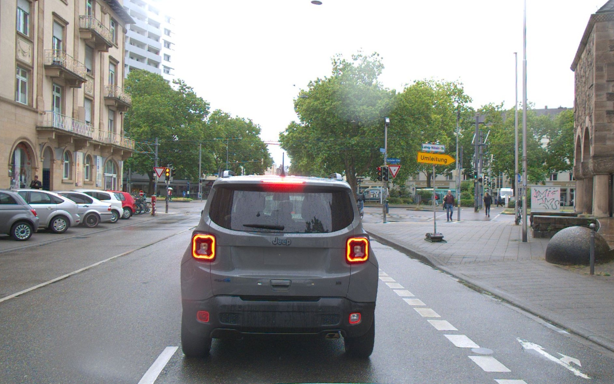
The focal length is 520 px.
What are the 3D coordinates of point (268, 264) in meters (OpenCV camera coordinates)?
(-0.31, 0.57, 4.33)

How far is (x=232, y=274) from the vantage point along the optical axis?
14.2 feet

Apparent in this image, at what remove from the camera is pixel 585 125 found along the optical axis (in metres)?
18.8

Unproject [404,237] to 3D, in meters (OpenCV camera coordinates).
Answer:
(3.35, 1.49, 18.00)

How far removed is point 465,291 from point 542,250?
18.4 feet

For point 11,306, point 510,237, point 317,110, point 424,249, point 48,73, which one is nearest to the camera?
point 11,306

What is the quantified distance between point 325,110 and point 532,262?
6058 centimetres

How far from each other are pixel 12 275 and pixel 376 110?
6350cm

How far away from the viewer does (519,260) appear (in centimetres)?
1176

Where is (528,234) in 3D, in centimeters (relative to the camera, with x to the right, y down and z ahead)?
(752, 140, 1778)

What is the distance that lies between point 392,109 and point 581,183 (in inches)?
1917

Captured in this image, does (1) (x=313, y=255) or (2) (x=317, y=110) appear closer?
(1) (x=313, y=255)

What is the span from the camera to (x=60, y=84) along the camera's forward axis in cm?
3303

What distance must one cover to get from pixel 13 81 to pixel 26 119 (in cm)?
215

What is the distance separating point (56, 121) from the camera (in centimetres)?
3026

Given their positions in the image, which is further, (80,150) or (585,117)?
(80,150)

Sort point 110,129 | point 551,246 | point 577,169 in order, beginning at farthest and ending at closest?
point 110,129 > point 577,169 > point 551,246

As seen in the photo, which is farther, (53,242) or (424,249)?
(53,242)

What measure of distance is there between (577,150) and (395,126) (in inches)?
1914

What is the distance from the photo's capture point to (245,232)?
171 inches

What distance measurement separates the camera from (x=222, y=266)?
4.37 meters

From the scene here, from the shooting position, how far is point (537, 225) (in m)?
16.9

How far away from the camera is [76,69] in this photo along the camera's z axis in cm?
3319
